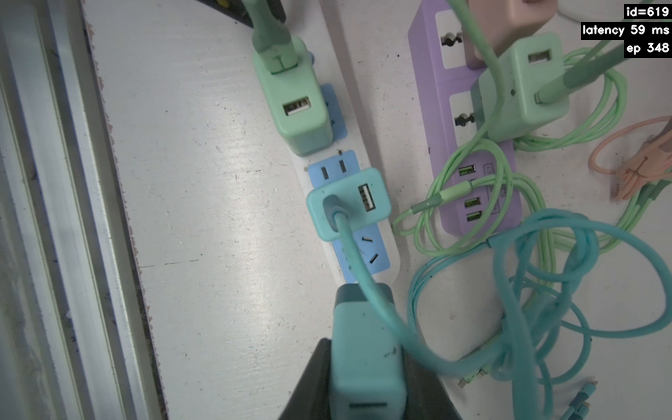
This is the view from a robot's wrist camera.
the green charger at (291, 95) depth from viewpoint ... 11.4 cm
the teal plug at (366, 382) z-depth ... 7.3 cm
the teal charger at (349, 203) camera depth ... 11.8 cm
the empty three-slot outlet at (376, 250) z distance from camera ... 16.7 cm
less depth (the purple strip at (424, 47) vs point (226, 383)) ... the purple strip at (424, 47)
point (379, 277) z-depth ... 16.9 cm
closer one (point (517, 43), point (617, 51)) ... point (617, 51)
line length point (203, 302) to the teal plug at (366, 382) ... 16.8 cm
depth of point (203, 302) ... 18.5 cm
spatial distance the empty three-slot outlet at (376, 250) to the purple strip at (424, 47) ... 13.7 cm
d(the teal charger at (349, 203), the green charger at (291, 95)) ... 5.7 cm
